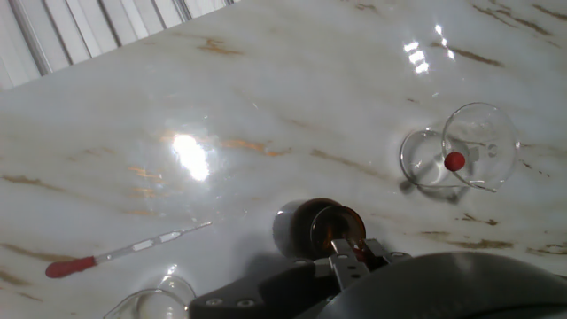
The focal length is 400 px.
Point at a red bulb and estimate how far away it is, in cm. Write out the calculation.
Position in the image: (455, 159)
Edges: (447, 169), (462, 154)
Apparent size = sqrt((462 - 447)^2 + (169 - 154)^2) = 21 px
Real size ≈ 1.5 cm
Distance = focal length * real size / apparent size = 400 * 1.5 / 21 = 28.6 cm
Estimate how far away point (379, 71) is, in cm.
42.2
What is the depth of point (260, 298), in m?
0.112
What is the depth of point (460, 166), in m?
0.294
